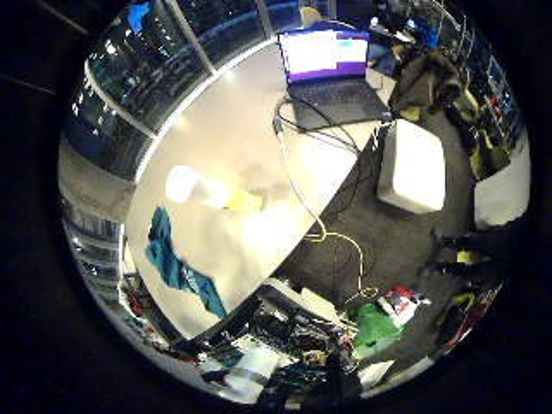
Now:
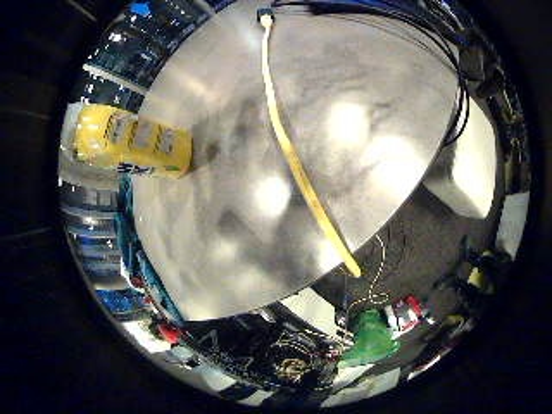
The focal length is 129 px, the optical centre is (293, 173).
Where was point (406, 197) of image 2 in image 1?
[327, 202]
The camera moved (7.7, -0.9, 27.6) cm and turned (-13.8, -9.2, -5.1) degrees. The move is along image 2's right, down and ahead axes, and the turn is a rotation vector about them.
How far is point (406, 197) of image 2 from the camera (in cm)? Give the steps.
In image 1: (327, 202)
Lens distortion: too large to triangulate
Depth ≈ 6.3 cm
